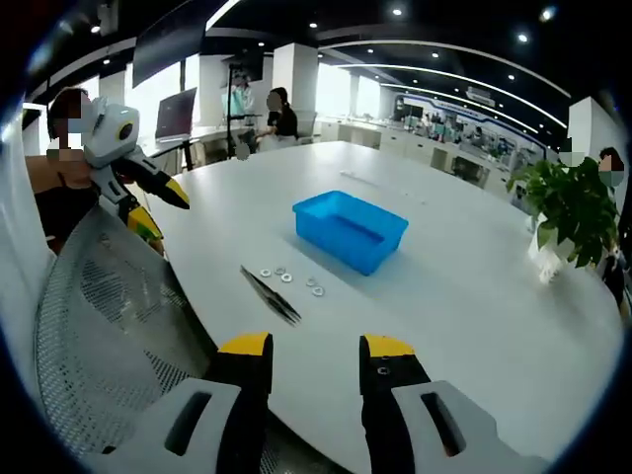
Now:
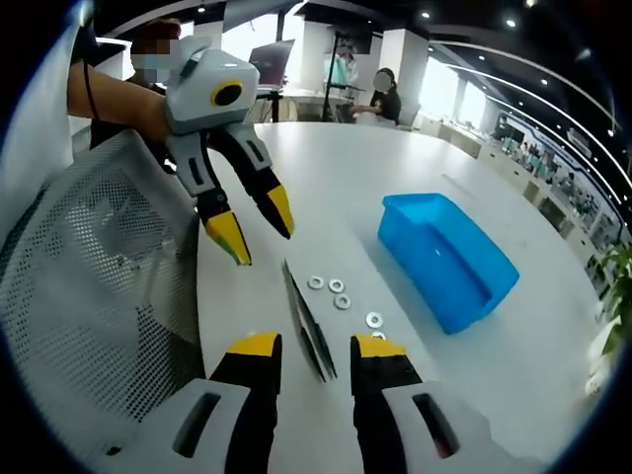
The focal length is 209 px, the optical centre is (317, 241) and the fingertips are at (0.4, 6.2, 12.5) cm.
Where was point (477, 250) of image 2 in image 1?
[372, 219]
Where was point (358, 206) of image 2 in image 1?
[277, 218]
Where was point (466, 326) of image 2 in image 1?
[377, 266]
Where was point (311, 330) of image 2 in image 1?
[274, 297]
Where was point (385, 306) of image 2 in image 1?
[315, 272]
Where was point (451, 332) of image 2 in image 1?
[368, 273]
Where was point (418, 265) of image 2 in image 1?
[329, 242]
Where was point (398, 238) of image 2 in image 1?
[310, 230]
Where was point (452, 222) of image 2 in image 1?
[350, 207]
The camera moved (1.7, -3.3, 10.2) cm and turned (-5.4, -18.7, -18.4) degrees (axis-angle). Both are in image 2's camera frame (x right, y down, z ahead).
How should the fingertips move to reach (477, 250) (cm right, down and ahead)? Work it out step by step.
In image 1: (372, 219)
Lens distortion: too large to triangulate
Estimated depth ~ 21.6 cm
Right of the camera ~ 21.0 cm
Down from the camera ~ 1.1 cm
Offset = (right, down, depth) - fingertips = (21.0, 1.1, 21.6) - (0.4, 6.2, 12.5) = (20.6, -5.1, 9.1) cm
Between the fingers? no
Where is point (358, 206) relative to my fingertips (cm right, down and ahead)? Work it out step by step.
In image 1: (277, 218)
Lens distortion: small
With the camera's turn undone = (277, 218) rotated by (5.4, 18.7, 18.4) degrees = (357, 197)
Shift in y = 197 - 206 = -9 px, too small to triangulate
Estimated depth ~ 30.2 cm
Right of the camera ~ 6.1 cm
Down from the camera ~ -5.2 cm
Offset = (right, down, depth) - fingertips = (6.1, -5.2, 30.2) - (0.4, 6.2, 12.5) = (5.7, -11.4, 17.7) cm
Between the fingers? no
